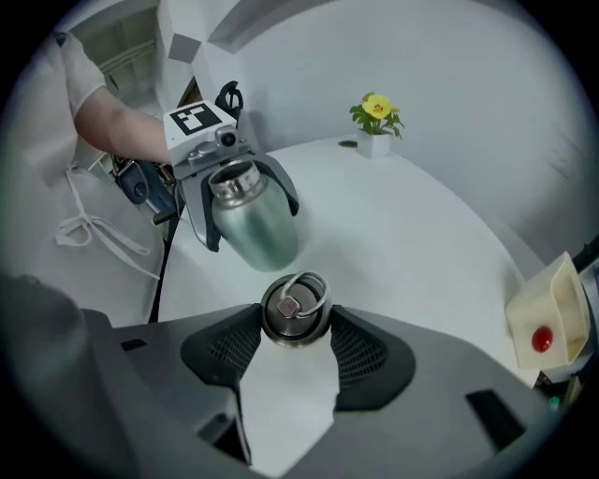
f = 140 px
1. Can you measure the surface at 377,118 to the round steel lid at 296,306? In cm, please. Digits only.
35.0
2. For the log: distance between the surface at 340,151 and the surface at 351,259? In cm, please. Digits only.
34.2
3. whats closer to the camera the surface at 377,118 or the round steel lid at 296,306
round steel lid at 296,306
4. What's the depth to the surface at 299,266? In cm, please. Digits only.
17.4
